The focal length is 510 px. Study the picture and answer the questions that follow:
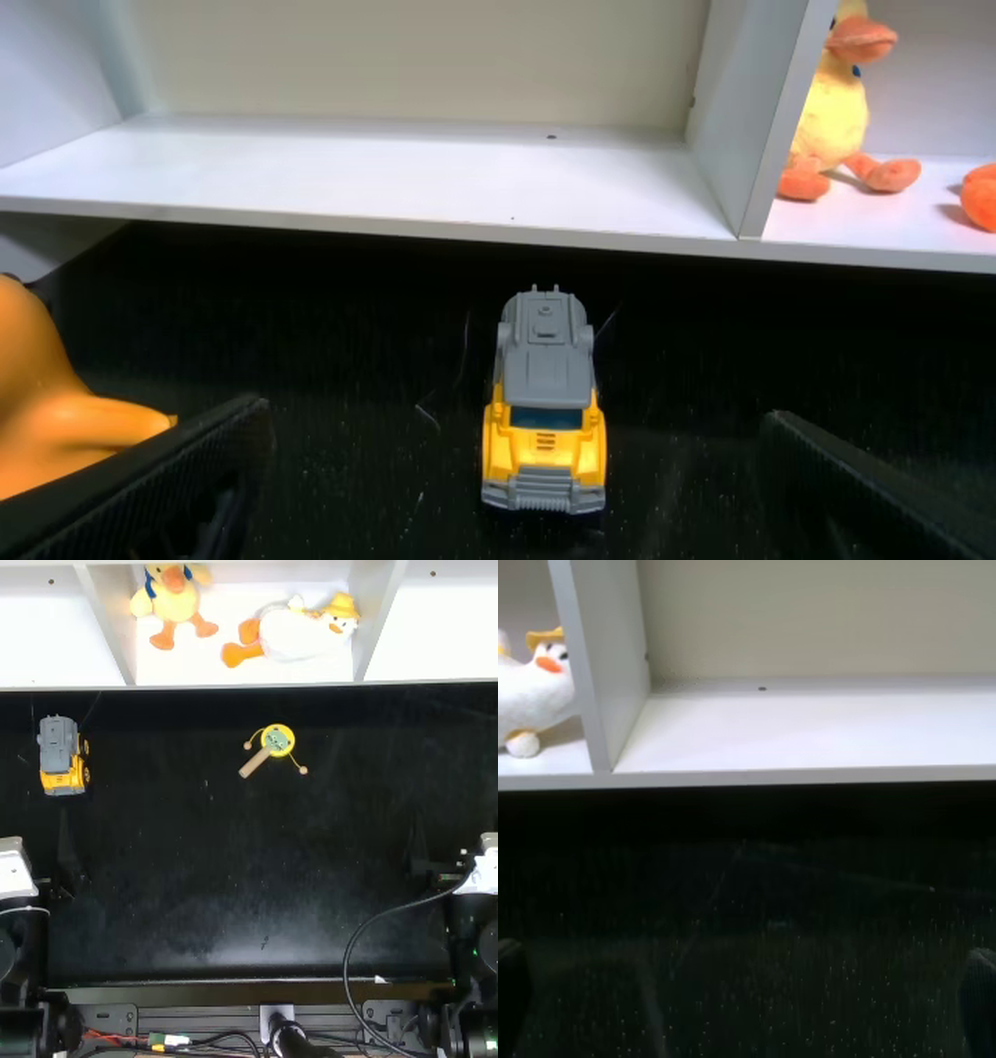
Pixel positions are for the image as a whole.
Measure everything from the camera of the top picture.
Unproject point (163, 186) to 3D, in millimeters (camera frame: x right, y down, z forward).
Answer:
(-228, -66, 353)

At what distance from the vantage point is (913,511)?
0.204ft

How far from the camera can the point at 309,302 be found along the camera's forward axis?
39.6cm

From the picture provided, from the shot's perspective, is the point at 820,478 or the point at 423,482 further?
the point at 423,482

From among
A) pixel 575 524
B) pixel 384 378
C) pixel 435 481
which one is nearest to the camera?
pixel 575 524

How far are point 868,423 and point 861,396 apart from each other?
0.023 meters

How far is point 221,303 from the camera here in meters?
0.395

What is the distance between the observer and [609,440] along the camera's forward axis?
0.922ft

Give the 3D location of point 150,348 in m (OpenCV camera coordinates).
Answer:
(-0.236, 0.048, 0.351)

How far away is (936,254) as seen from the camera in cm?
27.9

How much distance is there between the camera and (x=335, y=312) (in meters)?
0.385

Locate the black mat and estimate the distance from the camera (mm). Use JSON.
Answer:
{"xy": [312, 342], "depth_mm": 356}

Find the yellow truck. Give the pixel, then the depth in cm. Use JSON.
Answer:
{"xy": [542, 407], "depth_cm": 22.0}

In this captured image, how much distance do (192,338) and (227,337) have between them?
0.026 meters

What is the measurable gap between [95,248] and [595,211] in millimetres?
457

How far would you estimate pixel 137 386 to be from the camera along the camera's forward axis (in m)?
0.321

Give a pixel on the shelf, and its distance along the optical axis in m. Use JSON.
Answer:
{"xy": [390, 178], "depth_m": 0.362}

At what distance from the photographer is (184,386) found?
32.0cm

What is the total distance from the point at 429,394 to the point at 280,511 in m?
0.102
